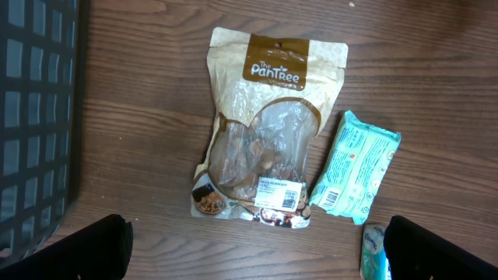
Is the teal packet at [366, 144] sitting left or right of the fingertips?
right
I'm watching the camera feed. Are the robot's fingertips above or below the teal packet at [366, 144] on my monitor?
below
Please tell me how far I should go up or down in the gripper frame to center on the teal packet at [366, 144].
down by 2.4 in
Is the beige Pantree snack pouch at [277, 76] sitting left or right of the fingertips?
right
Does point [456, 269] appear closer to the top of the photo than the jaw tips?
no
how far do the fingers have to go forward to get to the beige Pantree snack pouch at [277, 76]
8.3 in
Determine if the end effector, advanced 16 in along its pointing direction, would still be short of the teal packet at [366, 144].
no
